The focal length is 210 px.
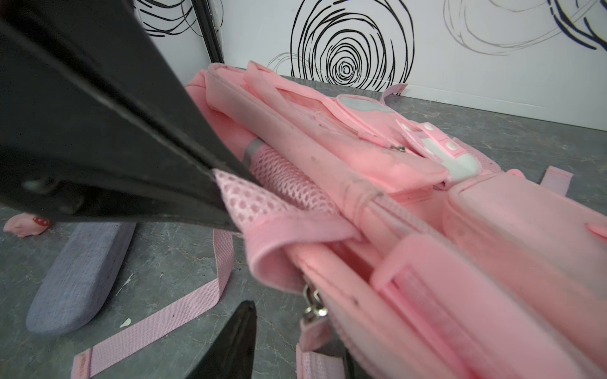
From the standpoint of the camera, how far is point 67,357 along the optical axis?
21.0 centimetres

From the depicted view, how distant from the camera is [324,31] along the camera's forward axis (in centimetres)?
52.4

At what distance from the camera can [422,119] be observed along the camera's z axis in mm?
416

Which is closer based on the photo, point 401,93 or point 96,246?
point 96,246

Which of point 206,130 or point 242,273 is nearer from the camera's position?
point 206,130

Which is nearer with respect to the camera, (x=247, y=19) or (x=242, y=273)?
(x=242, y=273)

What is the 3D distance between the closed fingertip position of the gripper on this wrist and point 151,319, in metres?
0.218

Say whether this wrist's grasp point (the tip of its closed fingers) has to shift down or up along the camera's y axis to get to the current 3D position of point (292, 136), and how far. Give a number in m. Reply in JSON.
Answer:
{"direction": "up", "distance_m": 0.071}

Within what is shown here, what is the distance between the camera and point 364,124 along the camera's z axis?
22.9 cm

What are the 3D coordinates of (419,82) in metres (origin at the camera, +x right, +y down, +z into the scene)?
(0.283, -0.228, 0.486)

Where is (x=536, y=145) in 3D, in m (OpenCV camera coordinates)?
(0.396, -0.066, 0.350)

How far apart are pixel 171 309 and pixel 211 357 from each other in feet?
0.713

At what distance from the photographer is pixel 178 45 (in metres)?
0.601

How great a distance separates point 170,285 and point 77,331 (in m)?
0.095

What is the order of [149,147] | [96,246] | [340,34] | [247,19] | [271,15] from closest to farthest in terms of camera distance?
[149,147], [96,246], [340,34], [271,15], [247,19]

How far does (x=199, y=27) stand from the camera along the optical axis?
2.093ft

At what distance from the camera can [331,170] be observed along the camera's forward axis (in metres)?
0.075

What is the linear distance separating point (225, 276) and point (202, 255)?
46mm

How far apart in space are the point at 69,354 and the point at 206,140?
302 millimetres

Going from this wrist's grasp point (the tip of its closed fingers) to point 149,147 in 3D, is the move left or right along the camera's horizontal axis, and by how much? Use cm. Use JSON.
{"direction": "left", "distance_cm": 3.6}

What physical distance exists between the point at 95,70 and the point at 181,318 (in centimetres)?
24.7

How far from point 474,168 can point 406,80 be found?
1.110ft

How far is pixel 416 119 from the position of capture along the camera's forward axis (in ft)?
1.374

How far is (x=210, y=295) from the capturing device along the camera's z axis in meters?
0.237

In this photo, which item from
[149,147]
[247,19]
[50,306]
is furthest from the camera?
[247,19]

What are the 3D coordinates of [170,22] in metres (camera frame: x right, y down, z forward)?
(-0.340, -0.416, 0.569)

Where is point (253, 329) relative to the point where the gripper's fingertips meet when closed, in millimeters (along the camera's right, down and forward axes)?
(-17, 4, -7)
